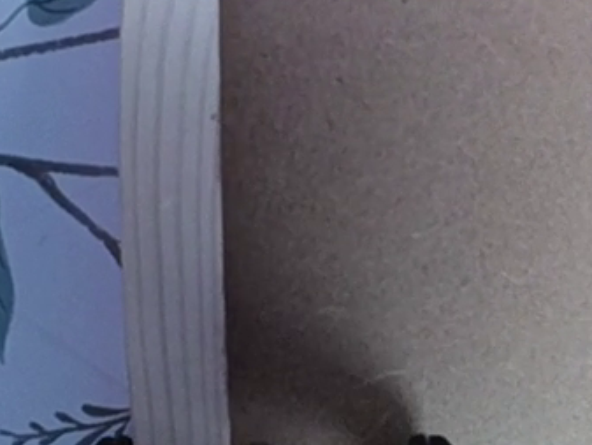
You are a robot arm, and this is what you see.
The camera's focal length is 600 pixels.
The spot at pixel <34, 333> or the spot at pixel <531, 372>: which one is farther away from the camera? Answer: The spot at pixel <531, 372>, by depth.
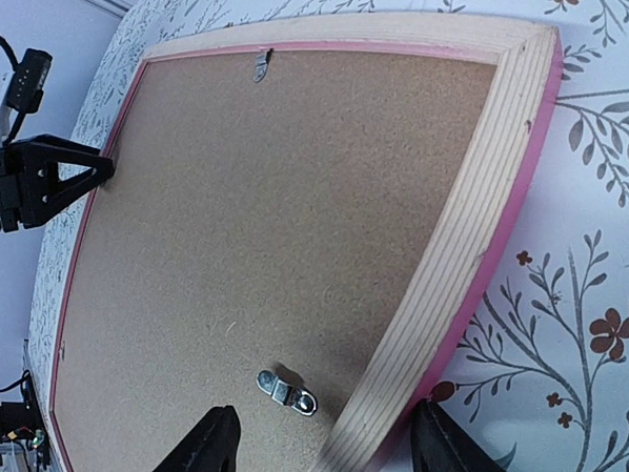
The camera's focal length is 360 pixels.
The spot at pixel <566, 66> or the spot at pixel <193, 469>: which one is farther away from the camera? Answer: The spot at pixel <566, 66>, by depth.
